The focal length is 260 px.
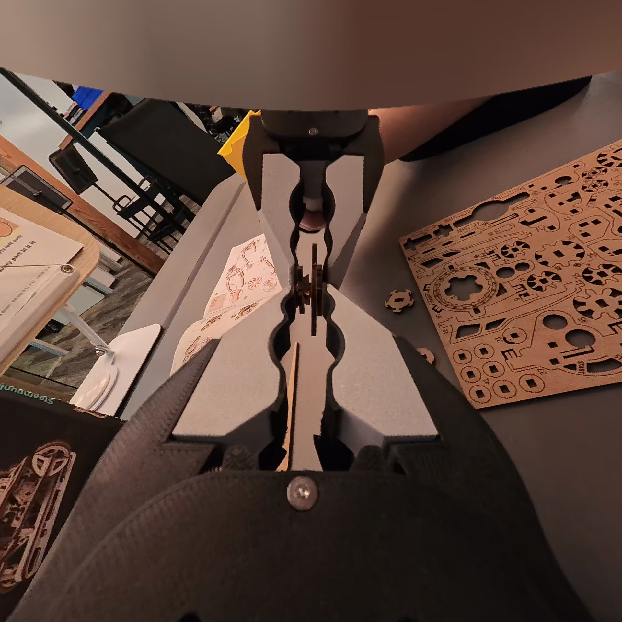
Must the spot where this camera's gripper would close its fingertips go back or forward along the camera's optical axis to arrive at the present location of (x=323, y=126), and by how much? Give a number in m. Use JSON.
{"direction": "forward", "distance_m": 0.019}

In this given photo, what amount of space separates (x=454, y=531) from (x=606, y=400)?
0.138 metres

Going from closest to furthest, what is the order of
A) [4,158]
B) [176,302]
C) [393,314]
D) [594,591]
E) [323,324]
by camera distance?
[594,591] → [393,314] → [323,324] → [176,302] → [4,158]

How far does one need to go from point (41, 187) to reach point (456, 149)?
2.666 meters

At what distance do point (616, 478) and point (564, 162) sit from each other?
22.7 centimetres

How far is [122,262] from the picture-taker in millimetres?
4098

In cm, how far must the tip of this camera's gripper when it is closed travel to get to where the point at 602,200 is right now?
20.6

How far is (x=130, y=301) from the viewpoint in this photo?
2903 millimetres

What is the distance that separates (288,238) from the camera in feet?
0.527

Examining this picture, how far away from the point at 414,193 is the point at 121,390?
0.449 metres

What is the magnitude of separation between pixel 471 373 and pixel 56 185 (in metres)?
3.231

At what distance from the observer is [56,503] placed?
22.3 centimetres

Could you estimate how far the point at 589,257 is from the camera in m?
0.160

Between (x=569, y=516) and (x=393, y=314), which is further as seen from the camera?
(x=393, y=314)

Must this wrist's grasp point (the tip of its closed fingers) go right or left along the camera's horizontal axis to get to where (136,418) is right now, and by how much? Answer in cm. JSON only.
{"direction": "left", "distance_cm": 4.5}

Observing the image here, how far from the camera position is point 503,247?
0.193 meters

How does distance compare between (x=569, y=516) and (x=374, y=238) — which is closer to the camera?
(x=569, y=516)

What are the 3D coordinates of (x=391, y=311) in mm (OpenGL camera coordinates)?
(66, -1, -213)

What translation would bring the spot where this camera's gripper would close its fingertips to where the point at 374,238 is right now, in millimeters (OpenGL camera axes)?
(69, 63, -125)

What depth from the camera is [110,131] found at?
0.774m

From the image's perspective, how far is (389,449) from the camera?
62mm

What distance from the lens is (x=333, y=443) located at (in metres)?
0.175

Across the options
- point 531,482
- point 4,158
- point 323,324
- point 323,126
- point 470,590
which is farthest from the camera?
point 4,158

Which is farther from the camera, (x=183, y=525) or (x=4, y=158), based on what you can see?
(x=4, y=158)

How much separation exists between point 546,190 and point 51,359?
4564 mm

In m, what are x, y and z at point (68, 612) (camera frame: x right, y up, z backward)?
(-0.035, -0.044, -0.038)

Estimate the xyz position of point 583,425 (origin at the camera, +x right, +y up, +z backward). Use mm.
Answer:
(127, -53, -121)
